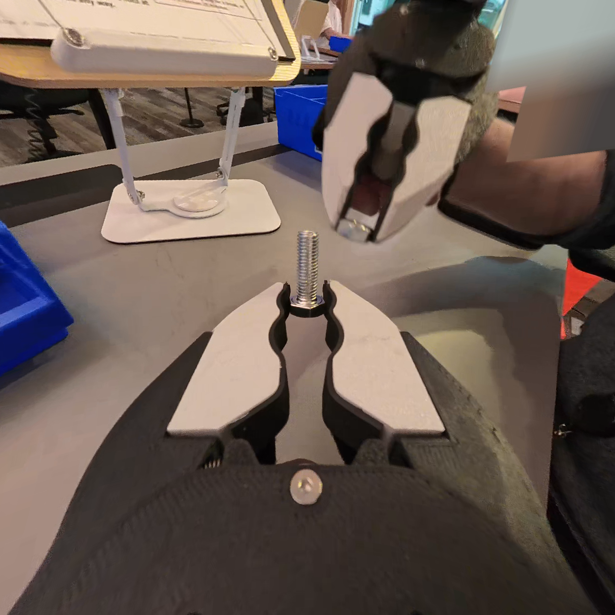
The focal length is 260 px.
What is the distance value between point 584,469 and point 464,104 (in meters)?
0.28

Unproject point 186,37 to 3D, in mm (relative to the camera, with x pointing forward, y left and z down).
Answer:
(247, 116, -258)

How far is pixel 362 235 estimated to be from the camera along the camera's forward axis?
0.426 feet

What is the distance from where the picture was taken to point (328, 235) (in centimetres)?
38.0

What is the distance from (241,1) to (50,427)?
451 mm

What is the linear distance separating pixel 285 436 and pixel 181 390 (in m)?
0.14

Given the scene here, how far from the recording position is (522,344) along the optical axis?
0.28 m

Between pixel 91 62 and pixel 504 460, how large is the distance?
0.34m

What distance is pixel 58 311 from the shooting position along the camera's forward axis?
0.19 meters

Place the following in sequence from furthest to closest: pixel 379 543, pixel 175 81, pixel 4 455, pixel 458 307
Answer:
pixel 458 307
pixel 175 81
pixel 4 455
pixel 379 543

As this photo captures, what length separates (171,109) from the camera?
10.323 ft

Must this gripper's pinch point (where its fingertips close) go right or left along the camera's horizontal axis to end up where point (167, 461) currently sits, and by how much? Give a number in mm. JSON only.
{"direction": "left", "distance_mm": 30}

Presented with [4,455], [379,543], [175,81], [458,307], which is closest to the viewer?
[379,543]

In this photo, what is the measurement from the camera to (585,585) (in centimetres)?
18.1

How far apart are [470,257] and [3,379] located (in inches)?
20.70

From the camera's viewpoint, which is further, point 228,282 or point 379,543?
point 228,282

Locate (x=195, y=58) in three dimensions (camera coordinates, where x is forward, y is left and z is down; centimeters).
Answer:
(24.1, 10.5, -23.2)

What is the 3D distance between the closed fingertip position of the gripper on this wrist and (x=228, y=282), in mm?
174

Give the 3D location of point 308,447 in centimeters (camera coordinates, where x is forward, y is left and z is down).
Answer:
(18.9, -0.1, 10.3)

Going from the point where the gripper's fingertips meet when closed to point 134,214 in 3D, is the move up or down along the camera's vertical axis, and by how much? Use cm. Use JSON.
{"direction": "up", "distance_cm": 11.5}

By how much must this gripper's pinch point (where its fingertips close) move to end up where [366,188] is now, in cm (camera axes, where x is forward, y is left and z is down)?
(5.6, -4.5, -8.1)

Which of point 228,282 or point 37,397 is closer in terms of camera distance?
point 37,397

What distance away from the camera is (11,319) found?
0.17 m

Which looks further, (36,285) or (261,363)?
(36,285)

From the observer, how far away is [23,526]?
145mm

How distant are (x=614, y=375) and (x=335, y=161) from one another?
10.84 inches

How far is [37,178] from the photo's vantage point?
38.7 cm
